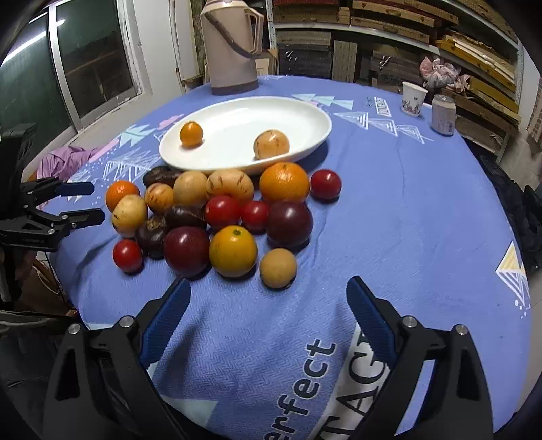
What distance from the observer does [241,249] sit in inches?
5.63

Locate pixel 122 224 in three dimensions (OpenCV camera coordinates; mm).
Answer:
(-144, 2, 170)

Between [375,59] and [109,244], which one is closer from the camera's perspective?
[109,244]

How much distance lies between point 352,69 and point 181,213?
4.979 feet

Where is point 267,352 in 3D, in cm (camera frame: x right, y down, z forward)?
(0.0, 8.5, 11.7)

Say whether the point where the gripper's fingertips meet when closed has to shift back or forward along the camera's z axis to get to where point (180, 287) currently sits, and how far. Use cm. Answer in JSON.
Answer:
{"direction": "back", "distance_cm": 3.0}

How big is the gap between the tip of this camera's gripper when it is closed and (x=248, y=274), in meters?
0.036

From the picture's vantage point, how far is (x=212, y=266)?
168 mm

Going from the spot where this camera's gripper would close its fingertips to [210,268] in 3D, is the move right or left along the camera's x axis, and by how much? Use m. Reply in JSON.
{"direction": "left", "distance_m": 0.049}

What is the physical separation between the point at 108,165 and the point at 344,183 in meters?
0.437

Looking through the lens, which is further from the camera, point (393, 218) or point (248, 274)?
point (393, 218)

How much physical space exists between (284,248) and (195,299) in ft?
0.276

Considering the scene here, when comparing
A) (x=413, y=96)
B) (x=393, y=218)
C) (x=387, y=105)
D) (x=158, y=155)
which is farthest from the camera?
(x=387, y=105)

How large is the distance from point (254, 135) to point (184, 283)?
0.262 metres

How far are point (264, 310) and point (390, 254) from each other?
11.9 cm

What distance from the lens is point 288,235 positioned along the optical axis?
0.518ft

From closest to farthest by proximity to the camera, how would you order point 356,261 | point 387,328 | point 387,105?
point 387,328, point 356,261, point 387,105

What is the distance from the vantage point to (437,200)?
19.7 cm

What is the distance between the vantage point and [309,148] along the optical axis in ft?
0.697

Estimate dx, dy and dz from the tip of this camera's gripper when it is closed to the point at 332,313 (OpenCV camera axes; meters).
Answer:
(0.046, 0.028, 0.005)

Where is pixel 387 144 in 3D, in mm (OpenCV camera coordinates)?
(197, -129, 286)

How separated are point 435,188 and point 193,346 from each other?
0.324 meters

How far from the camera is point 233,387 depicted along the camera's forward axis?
10.1cm

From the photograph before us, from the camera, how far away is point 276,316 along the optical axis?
13.6 cm

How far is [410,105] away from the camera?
1.234 ft

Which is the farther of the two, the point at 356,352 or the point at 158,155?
the point at 158,155

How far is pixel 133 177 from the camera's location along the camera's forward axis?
278 millimetres
